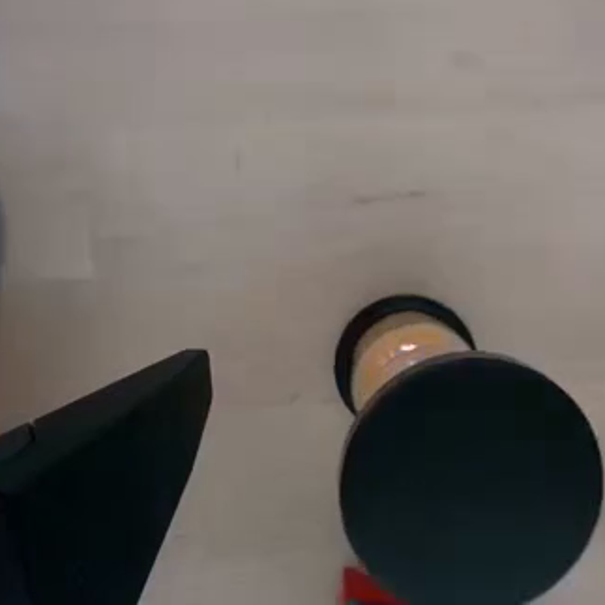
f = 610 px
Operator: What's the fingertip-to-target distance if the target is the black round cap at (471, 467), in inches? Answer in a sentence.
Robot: The gap between the jaw tips and the black round cap at (471, 467) is about 0.7 in.
